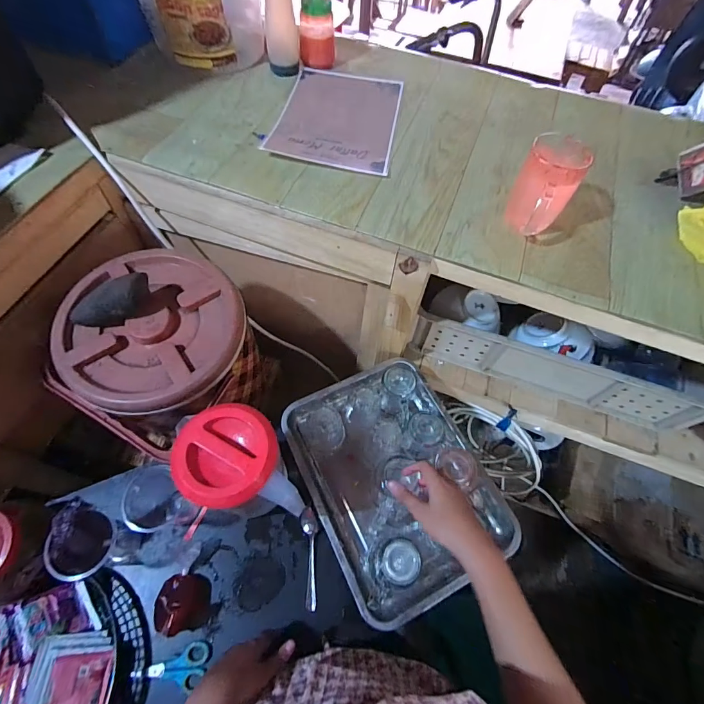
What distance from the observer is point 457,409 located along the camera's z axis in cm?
90.5

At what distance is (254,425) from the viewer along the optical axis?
1.597 ft

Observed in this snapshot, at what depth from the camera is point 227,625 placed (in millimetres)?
568

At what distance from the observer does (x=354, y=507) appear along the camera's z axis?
26.12 inches

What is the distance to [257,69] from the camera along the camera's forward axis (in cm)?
78.1

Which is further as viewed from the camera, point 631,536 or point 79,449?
point 631,536

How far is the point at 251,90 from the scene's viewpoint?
0.747 metres

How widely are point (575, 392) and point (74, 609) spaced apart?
95.2 centimetres

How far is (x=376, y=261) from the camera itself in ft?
1.954

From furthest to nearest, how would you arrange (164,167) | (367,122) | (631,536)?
(631,536), (367,122), (164,167)

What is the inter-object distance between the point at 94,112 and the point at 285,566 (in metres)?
0.906

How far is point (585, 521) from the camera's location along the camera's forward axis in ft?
3.758

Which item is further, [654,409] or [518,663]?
[654,409]

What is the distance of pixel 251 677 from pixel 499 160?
2.722 ft

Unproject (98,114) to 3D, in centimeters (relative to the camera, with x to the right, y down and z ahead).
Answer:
(-49.6, -46.6, 75.0)

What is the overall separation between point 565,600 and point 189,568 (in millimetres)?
1226

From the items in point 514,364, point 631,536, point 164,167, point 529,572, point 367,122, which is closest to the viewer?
point 164,167

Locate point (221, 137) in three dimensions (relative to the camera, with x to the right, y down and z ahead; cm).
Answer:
(-22.5, -37.0, 66.0)

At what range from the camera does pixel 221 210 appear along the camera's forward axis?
0.629m

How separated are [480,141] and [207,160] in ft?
1.562

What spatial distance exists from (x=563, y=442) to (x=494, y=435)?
8.20 inches

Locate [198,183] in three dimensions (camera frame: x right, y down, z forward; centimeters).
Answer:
(-24.4, -26.7, 60.7)

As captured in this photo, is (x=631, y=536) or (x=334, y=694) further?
(x=631, y=536)
